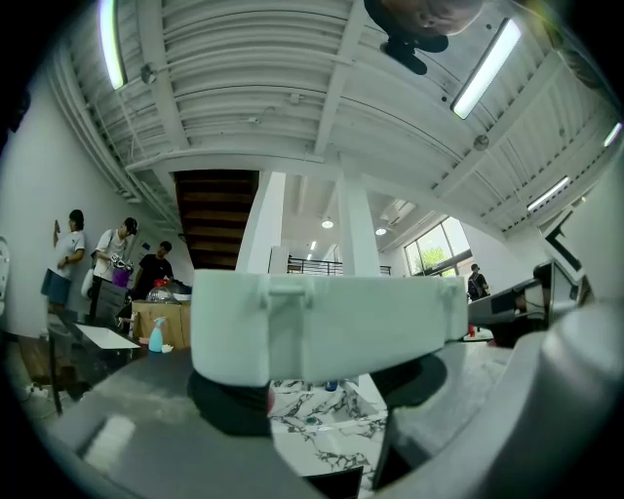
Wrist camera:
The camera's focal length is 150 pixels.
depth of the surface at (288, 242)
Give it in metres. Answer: 6.20
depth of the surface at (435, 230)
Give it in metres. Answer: 4.84
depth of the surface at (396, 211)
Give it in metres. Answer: 5.11
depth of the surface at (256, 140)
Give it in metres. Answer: 1.33
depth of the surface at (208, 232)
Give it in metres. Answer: 1.96
